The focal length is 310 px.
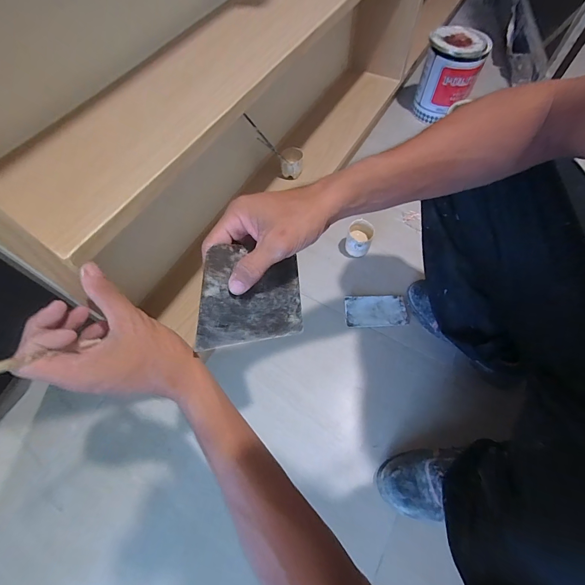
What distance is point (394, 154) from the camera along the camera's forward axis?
0.971 feet

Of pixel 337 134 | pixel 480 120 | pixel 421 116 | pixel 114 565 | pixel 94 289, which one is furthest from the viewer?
pixel 421 116

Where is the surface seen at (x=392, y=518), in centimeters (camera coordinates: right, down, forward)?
(17.9, 40.4, 56.1)

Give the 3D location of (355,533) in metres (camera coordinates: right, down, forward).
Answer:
(0.108, 0.414, 0.540)

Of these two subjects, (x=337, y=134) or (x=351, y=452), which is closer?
(x=351, y=452)

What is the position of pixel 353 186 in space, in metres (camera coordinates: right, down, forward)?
(0.056, -0.097, 0.288)

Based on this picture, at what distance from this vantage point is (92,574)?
0.53m

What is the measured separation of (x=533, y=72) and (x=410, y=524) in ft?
4.58

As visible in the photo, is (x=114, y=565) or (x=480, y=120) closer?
(x=480, y=120)

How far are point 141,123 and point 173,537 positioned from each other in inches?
25.59

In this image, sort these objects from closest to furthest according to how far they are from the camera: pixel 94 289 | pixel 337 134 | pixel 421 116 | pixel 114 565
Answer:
pixel 94 289, pixel 114 565, pixel 337 134, pixel 421 116

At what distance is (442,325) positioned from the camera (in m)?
0.59

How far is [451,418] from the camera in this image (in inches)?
23.94

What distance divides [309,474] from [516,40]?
1.68 meters

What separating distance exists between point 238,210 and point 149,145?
0.486 feet

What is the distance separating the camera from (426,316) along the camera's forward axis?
681 mm

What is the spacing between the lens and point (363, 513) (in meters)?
0.56

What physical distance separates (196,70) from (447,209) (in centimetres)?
37.4

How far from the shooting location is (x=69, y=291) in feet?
0.93

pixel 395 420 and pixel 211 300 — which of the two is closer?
pixel 211 300

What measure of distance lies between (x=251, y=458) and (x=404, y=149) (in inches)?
12.53

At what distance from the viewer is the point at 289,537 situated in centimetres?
25.4

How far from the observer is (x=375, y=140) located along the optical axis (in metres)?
0.99
